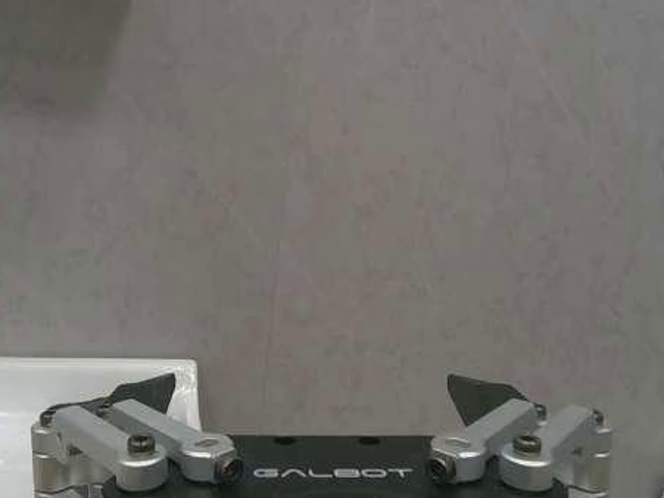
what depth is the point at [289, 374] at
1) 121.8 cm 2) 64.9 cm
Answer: 2
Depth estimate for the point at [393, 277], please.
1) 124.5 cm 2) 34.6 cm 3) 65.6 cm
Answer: 3
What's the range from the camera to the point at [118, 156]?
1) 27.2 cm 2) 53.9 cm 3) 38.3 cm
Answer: 2
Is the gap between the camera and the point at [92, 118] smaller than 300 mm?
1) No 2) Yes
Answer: 1
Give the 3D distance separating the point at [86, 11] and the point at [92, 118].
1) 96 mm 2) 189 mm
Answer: 1
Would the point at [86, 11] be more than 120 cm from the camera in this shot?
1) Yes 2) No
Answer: 2
